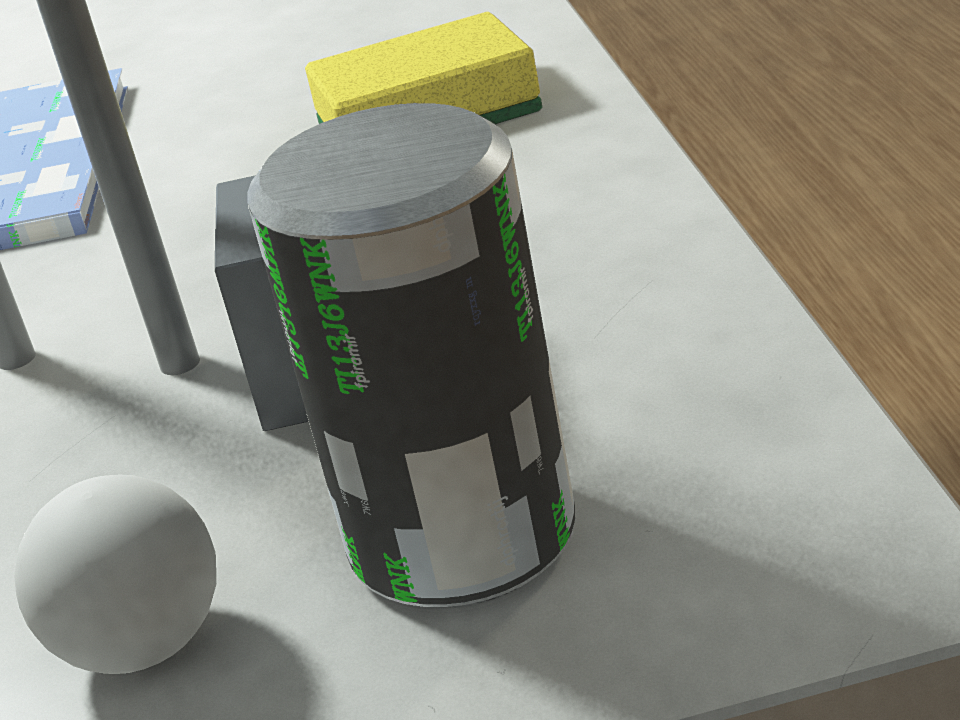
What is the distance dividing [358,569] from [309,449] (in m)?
0.078

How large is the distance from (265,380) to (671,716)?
0.611 ft

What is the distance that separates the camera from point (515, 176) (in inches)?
15.08

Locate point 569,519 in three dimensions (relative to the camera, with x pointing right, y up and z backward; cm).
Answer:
(2.5, -4.4, -43.1)

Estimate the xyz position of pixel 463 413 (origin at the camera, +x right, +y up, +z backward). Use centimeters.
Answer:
(-0.4, -1.3, -38.6)

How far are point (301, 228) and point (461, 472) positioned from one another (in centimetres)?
7.6

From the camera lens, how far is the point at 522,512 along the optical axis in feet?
1.344

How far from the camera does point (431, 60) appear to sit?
67.8 cm

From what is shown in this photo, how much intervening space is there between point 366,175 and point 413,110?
0.036 meters

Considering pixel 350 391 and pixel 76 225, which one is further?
pixel 76 225

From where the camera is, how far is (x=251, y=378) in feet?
1.639

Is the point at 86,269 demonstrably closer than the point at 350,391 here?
No

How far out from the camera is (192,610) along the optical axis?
407 mm

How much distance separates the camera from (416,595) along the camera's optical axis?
0.418 metres

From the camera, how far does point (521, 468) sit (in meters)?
0.404

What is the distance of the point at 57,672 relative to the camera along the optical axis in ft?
1.407
